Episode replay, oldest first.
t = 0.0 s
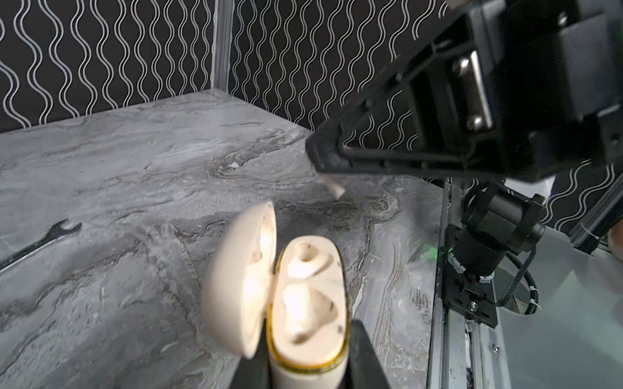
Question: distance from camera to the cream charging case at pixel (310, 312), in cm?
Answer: 8.1 cm.

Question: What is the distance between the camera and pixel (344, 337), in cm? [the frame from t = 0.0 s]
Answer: 7.7 cm.

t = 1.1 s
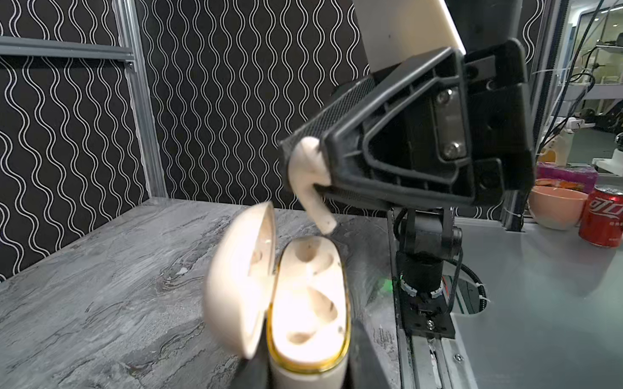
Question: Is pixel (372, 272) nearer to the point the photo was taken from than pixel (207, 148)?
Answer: Yes.

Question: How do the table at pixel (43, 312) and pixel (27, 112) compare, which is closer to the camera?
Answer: The table at pixel (43, 312).

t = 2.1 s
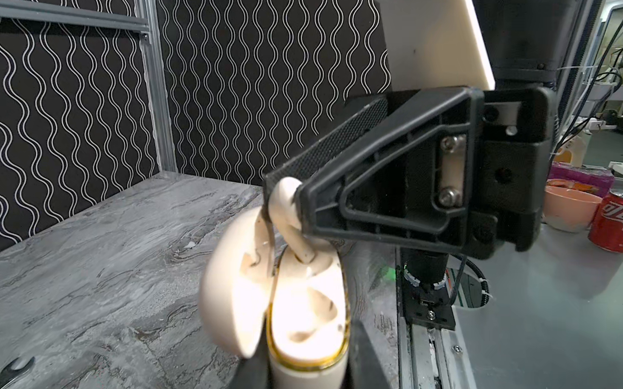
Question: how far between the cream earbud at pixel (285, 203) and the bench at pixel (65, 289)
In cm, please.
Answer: 55.0 cm.

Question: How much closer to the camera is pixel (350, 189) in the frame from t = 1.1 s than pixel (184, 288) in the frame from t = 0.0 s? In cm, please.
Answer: 24.3 cm.

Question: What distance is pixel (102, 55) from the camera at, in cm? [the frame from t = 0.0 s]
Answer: 58.7 cm.

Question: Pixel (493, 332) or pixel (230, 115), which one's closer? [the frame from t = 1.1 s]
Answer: Pixel (493, 332).

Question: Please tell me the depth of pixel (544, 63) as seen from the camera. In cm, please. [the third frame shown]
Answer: 15.9 cm.

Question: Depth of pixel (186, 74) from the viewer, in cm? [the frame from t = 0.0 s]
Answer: 79.5 cm.

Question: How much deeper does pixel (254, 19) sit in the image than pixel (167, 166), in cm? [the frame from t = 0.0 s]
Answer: 28.8 cm.

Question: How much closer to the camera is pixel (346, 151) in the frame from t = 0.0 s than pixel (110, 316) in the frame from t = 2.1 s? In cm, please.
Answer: 30.2 cm.

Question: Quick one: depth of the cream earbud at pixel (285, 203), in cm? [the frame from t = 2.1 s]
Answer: 9.2 cm.

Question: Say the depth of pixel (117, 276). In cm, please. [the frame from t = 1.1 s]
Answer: 55.5 cm.

